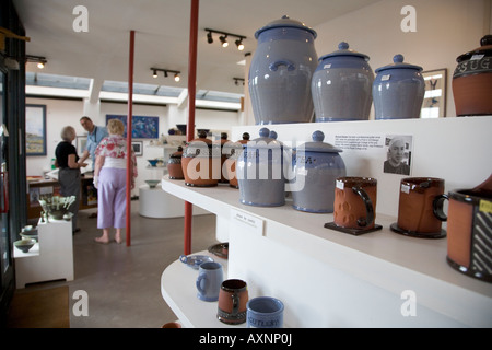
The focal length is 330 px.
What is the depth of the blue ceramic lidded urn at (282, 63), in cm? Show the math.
Edge pixels: (283, 15), (283, 123)
Real size ~ 33.7 cm
Size in the image = 123 - 15 = 108 px
Depth = focal length * real size / size in the image = 330 * 33.7 / 108 = 103.0 cm
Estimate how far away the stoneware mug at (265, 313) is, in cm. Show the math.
Edge pixels: (246, 312), (283, 312)
Real size ~ 10.8 cm
Size in the image = 283 - 246 = 37 px
Depth = focal length * real size / size in the image = 330 * 10.8 / 37 = 96.3 cm
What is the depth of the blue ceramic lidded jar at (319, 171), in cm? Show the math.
Edge pixels: (319, 130), (318, 213)
Real size ~ 20.4 cm
Size in the image = sqrt((319 - 318)**2 + (213 - 130)**2) = 83 px
Depth = focal length * real size / size in the image = 330 * 20.4 / 83 = 81.1 cm
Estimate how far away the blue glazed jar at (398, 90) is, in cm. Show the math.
Edge pixels: (398, 53), (398, 119)
Real size ~ 16.7 cm
Size in the image = 119 - 53 = 66 px
Depth = focal length * real size / size in the image = 330 * 16.7 / 66 = 83.5 cm
